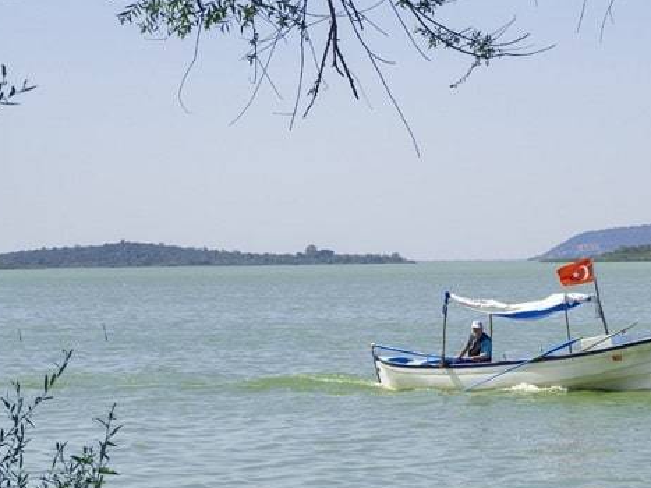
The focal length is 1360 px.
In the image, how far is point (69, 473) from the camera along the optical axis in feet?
15.4

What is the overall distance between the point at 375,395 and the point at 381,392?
0.51 meters

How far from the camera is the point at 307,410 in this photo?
2567cm

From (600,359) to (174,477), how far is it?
37.2 feet

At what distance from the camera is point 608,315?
7650 cm

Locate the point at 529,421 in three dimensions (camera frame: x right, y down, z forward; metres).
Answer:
(3.49, 3.05, 23.09)

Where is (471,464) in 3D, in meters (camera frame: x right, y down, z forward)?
(1.98, 2.99, 18.25)

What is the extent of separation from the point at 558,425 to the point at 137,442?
698 centimetres

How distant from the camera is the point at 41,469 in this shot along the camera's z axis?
1631cm

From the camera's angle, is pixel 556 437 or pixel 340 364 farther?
pixel 340 364

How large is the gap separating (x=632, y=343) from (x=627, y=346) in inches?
4.8

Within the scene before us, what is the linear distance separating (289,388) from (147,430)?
342 inches

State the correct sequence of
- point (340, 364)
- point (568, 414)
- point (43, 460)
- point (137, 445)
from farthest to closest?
point (340, 364) > point (568, 414) > point (137, 445) > point (43, 460)

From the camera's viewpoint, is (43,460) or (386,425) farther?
(386,425)

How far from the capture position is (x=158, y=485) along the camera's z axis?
15.9m

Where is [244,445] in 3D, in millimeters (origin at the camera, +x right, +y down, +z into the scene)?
(-1201, 3004, 20348)

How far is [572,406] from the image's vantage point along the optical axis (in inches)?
985

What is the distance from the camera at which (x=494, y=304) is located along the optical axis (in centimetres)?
2555

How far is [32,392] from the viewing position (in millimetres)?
31894

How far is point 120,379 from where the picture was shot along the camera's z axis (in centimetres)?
3407

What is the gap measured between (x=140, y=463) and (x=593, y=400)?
10.7 metres

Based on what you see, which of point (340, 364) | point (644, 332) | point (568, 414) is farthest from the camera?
point (644, 332)

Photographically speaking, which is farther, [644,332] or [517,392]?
[644,332]
